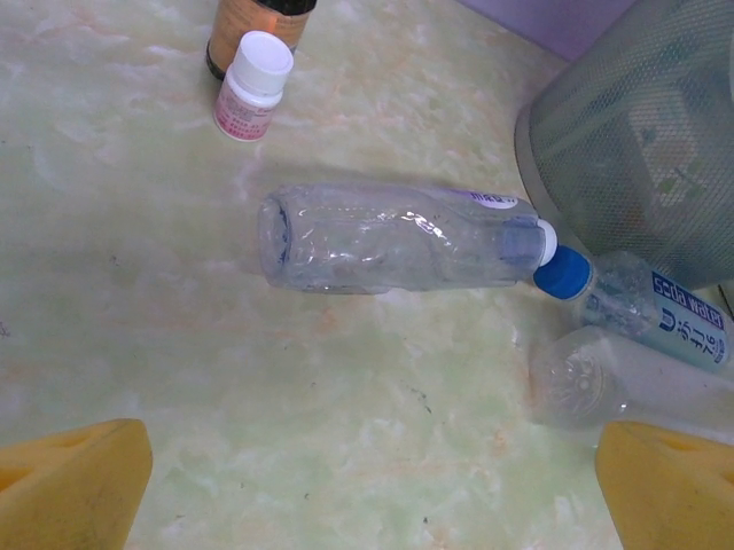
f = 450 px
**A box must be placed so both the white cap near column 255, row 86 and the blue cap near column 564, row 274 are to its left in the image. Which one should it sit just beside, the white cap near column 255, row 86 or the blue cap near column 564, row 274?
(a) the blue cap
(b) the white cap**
(a) the blue cap

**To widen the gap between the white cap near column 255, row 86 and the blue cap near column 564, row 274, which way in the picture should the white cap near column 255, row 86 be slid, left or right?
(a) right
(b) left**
(b) left

